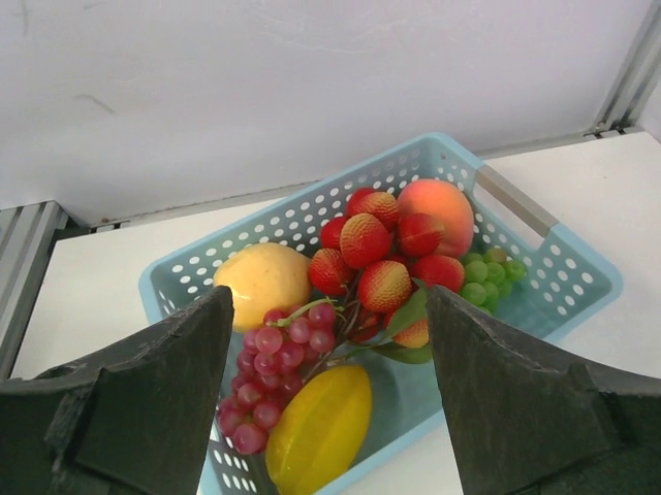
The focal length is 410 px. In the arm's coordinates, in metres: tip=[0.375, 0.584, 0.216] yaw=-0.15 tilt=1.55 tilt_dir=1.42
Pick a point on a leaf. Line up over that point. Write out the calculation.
Leaf: at (394, 351)
Going straight down, the gripper lands at: (356, 412)
Offset right in the image: about 0.029 m
Offset up in the image: about 0.041 m
Image right, in the arm's axes = (cos(yaw), sin(yaw)) = (cos(-0.15), sin(-0.15)) = (0.989, -0.149)
Image up, in the arm's axes = (-sin(yaw), cos(yaw)) = (0.149, 0.989)
Move = offset right * image right + offset up * image up = 0.029 * (0.989, -0.149) + 0.041 * (0.149, 0.989) = (0.035, 0.036) m
Target = tip + move = (0.375, 0.584) + (0.035, 0.036) = (0.410, 0.620) m
Length of the move = sqrt(0.035^2 + 0.036^2) = 0.050 m
Lined up to begin with (within 0.02 m)? 0.050 >= 0.02, so no
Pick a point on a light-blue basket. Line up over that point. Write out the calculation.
Light-blue basket: at (570, 283)
Going straight down, the gripper lands at: (356, 412)
Offset right in the image: about 0.166 m
Offset up in the image: about 0.084 m
Image right, in the arm's axes = (cos(yaw), sin(yaw)) = (cos(-0.15), sin(-0.15)) = (0.989, -0.149)
Image up, in the arm's axes = (-sin(yaw), cos(yaw)) = (0.149, 0.989)
Move = offset right * image right + offset up * image up = 0.166 * (0.989, -0.149) + 0.084 * (0.149, 0.989) = (0.177, 0.058) m
Target = tip + move = (0.375, 0.584) + (0.177, 0.058) = (0.552, 0.642) m
Length of the move = sqrt(0.177^2 + 0.058^2) = 0.186 m
Lined up to begin with (within 0.02 m)? 0.186 >= 0.02, so no
